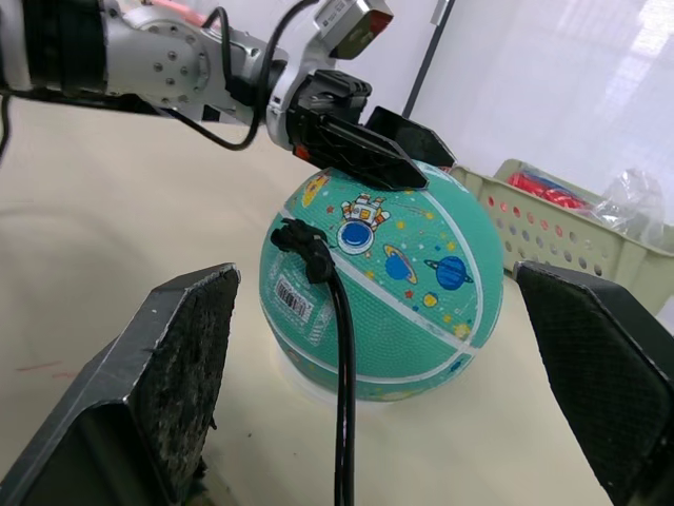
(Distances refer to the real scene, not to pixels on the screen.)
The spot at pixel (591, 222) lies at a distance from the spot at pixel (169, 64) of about 46.5 centimetres.
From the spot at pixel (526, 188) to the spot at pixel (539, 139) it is 22.3 centimetres.
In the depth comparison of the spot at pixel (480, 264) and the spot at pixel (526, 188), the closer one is the spot at pixel (480, 264).
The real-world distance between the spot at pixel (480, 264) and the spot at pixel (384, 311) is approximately 6.1 centimetres.
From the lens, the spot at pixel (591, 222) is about 47.8 centimetres away.
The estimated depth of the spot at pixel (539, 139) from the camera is 83.4 centimetres.
